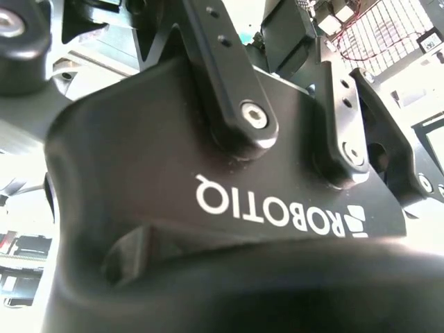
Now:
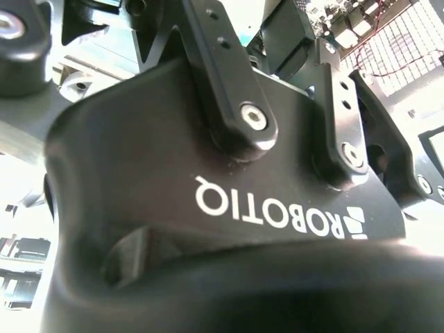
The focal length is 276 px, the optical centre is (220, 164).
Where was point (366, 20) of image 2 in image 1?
[349, 6]
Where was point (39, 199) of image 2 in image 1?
[23, 187]
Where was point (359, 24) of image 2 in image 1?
[342, 10]
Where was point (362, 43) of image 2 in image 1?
[345, 29]
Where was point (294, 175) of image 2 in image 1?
moved
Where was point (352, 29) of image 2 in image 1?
[335, 15]
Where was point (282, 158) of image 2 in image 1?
moved
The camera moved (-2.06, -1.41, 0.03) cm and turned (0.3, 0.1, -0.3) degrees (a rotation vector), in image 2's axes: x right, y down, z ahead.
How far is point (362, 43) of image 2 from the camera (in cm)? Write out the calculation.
In image 1: (345, 29)
Lens distortion: small
Corrected for the turn = (345, 29) rotated by (-0.3, -0.1, 0.3) degrees = (345, 32)
Shift in x = 345 - 362 = -17 px
Pixels from centre = 345 - 220 = 125 px
Depth = (focal length * move right - pixels from centre * move ahead) / shift = (276 * (-2.06) - 125 * 0.03) / (-17) = (-568.56 - 3.75) / (-17) = -572.31 / (-17) = 33.7 cm
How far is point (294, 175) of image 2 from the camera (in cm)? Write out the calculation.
In image 1: it moved, so can't triangulate
Depth ≈ 9.2 cm
